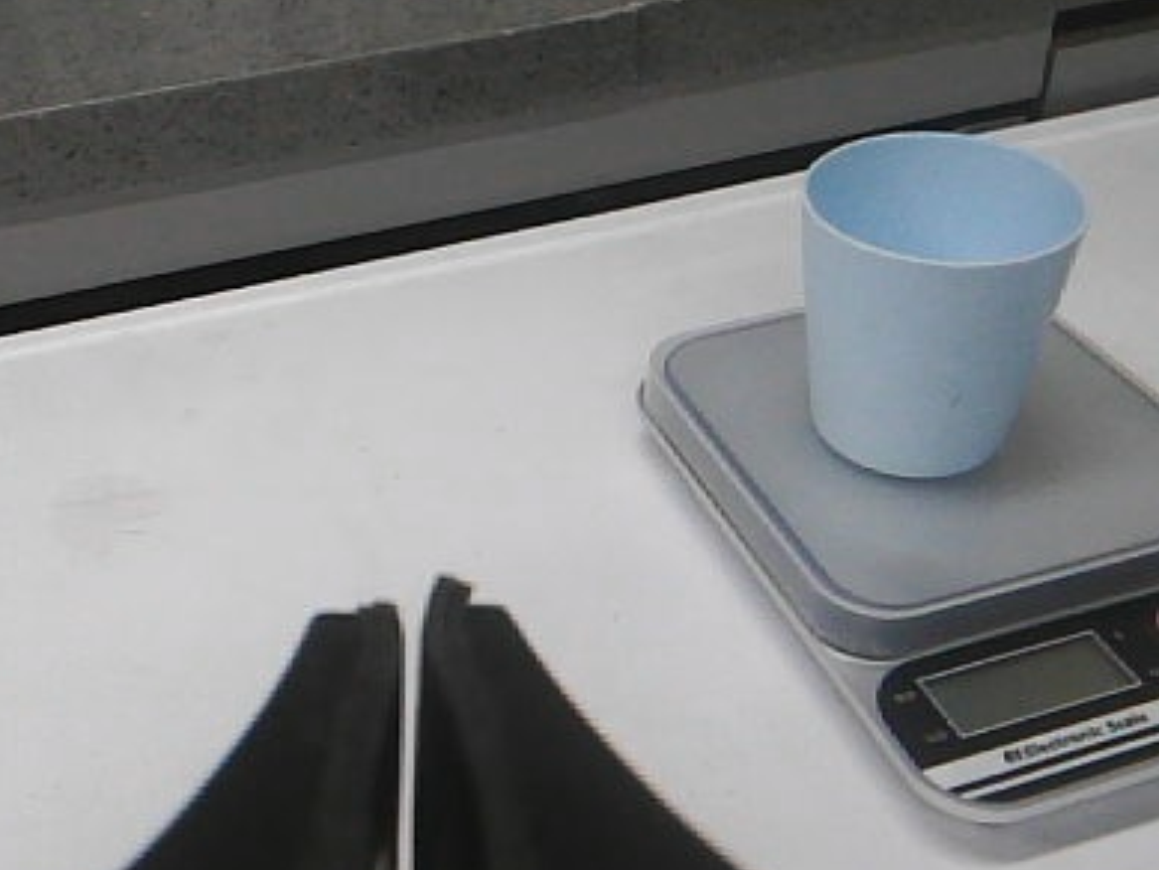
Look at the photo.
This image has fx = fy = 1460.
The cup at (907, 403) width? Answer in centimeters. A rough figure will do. Approximately 7 cm
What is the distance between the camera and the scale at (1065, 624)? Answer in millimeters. Approximately 408 mm
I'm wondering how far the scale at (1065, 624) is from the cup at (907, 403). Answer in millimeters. Approximately 74 mm
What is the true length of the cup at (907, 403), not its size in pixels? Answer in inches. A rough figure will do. Approximately 4 in
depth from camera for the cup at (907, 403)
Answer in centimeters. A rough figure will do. Approximately 42 cm
